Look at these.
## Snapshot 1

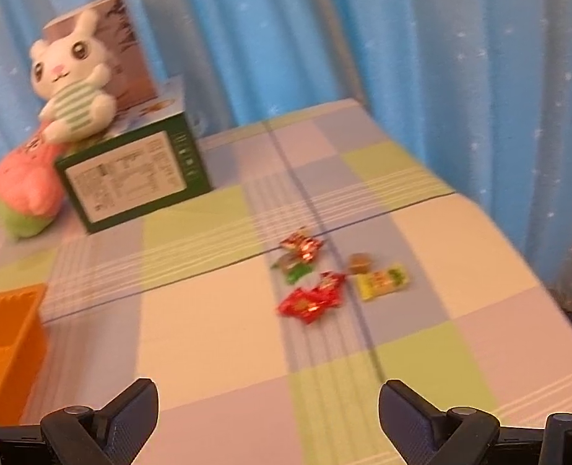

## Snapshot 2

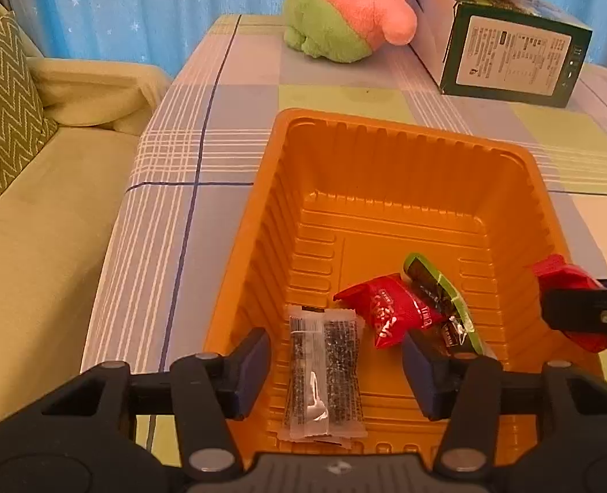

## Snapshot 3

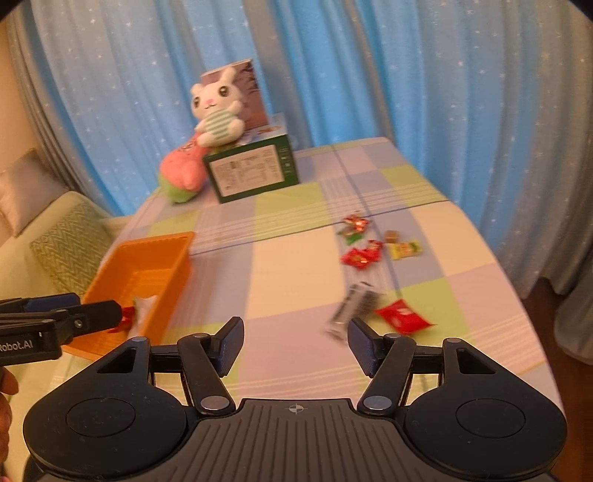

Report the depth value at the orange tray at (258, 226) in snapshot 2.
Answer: 250 mm
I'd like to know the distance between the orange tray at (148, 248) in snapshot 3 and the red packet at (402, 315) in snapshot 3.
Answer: 464 mm
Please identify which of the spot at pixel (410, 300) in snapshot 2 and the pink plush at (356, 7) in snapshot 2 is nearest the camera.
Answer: The spot at pixel (410, 300) in snapshot 2
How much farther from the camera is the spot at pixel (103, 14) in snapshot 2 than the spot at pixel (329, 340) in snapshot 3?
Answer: 604 mm
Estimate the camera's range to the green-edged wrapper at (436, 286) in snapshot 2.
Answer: 253 mm
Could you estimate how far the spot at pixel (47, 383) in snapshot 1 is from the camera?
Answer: 424 mm
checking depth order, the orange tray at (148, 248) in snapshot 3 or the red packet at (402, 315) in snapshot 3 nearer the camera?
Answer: The red packet
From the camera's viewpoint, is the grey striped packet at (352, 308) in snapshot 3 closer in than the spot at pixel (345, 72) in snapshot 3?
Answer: Yes
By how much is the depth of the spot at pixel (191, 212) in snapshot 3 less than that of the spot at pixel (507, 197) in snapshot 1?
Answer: 349 mm
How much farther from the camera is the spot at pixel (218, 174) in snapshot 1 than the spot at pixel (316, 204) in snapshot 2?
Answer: 351 mm
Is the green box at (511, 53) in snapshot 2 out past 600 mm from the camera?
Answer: No
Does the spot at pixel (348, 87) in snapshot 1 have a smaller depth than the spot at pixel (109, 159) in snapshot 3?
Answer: Yes
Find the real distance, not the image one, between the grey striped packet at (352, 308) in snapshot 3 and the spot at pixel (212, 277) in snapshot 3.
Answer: 256 mm
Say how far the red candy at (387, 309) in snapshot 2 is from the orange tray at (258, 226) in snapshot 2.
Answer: 90 mm
